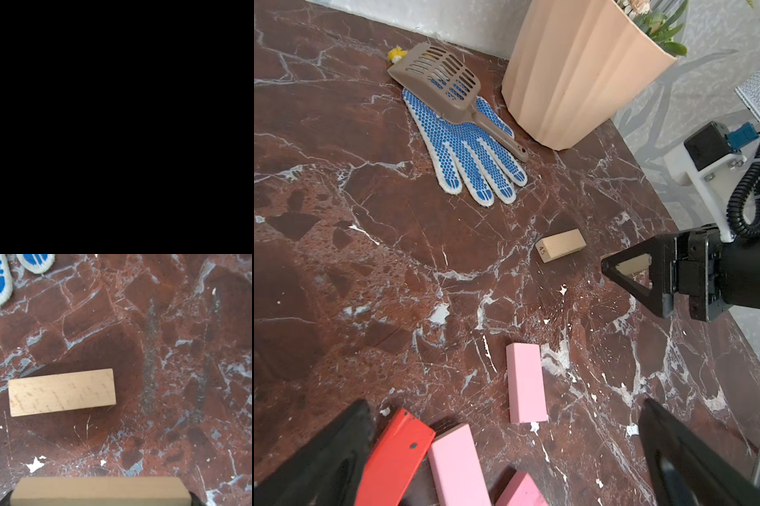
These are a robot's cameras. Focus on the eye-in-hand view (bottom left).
### Is the distance from the camera to the surface at (124,361) smaller than the distance from the camera to the surface at (63,490)? (Y/N)
N

### The surface at (19,341) — depth (m)? Just the number.
0.148

### Is distance camera to the surface at (173,285) smaller than 0.13 meters? (Y/N)
N

### What's the depth to the surface at (226,326) (m)? Just the number.
0.181

### Could you check if the surface at (176,291) is closer to the camera than 0.29 meters? (Y/N)
Y

### How far is the surface at (216,315) from me, looking through this camera (m)? Just the number.
0.181

### What's the length of the vector from the surface at (173,285) to the surface at (19,341) (m)? Just the number.
0.132

